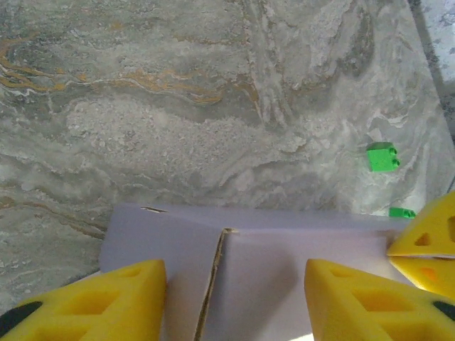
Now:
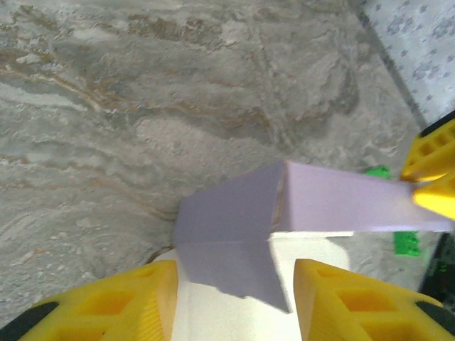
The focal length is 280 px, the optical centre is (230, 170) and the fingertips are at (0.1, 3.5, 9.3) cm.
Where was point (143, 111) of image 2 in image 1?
[77, 90]
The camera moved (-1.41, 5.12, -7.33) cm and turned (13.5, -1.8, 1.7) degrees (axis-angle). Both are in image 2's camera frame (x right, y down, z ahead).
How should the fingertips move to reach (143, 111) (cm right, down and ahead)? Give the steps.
In image 1: (77, 90)
Lens distortion: small
Without the rotation = (77, 90) rotated by (-13.5, 1.8, -1.7) degrees = (92, 163)
Parallax in y = 163 - 111 = 52 px
Pixels from centre = 163 - 170 = -7 px
Depth = (focal length × move down - pixels from centre × move ahead) / parallax = (280 × 5.12 - (-7) × (-7.33)) / 52 = (1433.6 - 51.31) / 52 = 1382.29 / 52 = 26.6 cm
Right of the camera = (x - centre x) × depth / focal length = (143 - 230) × 26.6 / 280 = -8.3 cm
Down from the camera = (y - centre y) × depth / focal length = (111 - 170) × 26.6 / 280 = -5.6 cm
Offset = (right, down, depth) - fingertips = (-8.3, -5.6, 26.6) - (0.1, 3.5, 9.3) = (-8.4, -9.1, 17.3) cm
Between the fingers? no
